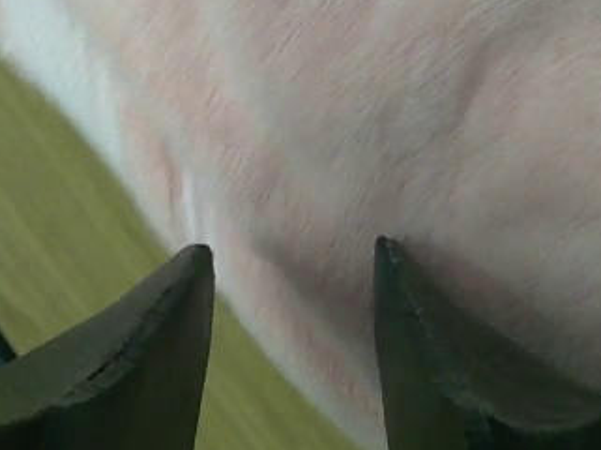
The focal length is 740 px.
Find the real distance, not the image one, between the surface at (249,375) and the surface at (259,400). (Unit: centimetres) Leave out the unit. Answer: 0.8
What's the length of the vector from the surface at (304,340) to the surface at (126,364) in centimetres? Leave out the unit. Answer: 9.9
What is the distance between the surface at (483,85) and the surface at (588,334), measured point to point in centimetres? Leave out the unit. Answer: 4.8
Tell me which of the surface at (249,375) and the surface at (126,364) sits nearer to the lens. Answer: surface at (126,364)
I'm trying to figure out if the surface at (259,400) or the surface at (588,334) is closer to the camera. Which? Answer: surface at (588,334)
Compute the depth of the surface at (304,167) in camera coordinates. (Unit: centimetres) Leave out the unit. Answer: 15.8
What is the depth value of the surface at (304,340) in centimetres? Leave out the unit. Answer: 18.3
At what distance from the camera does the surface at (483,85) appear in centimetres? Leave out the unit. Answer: 12.8
